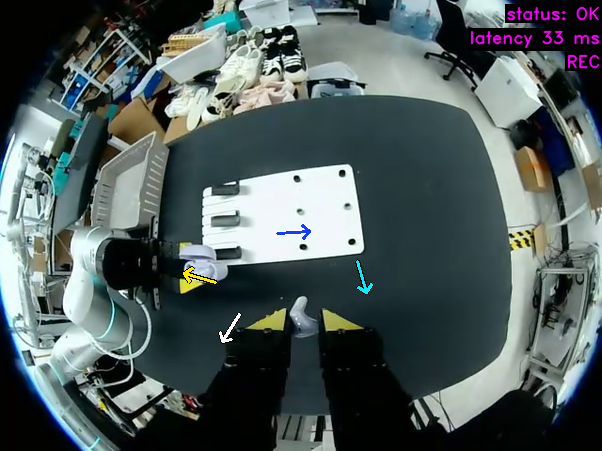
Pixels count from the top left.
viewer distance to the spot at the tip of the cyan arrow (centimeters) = 32
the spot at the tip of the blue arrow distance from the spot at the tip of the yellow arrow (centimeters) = 21
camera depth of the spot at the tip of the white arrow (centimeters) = 34
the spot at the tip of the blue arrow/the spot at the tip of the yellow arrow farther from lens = spot at the tip of the blue arrow
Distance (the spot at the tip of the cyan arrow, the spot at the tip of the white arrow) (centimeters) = 30
